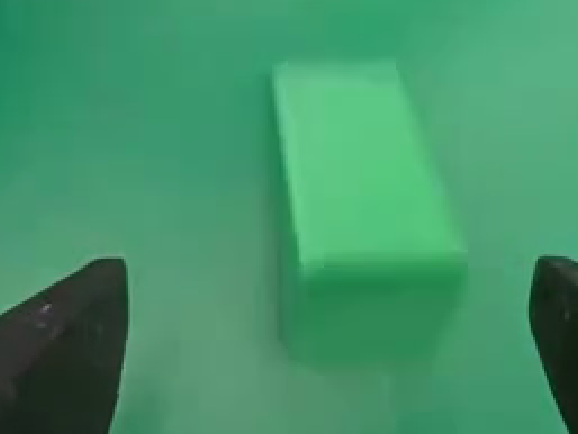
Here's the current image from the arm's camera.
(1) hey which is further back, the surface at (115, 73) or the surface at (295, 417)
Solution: The surface at (115, 73).
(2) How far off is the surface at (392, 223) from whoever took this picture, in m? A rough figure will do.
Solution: 0.13 m.
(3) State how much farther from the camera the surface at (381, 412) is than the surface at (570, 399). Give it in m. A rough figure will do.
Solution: 0.04 m.
